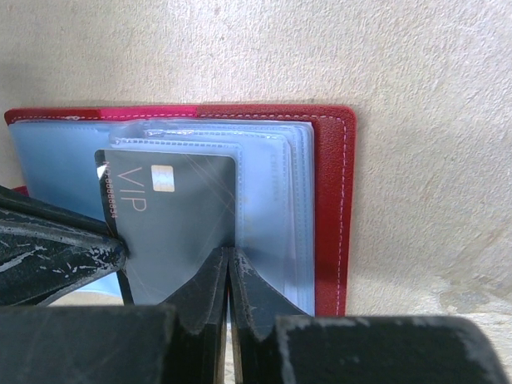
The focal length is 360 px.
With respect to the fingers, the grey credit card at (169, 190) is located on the left.
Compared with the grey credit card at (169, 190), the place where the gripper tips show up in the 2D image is lower.
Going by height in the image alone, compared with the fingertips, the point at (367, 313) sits lower.
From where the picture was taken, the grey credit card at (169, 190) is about 5.6 inches away.
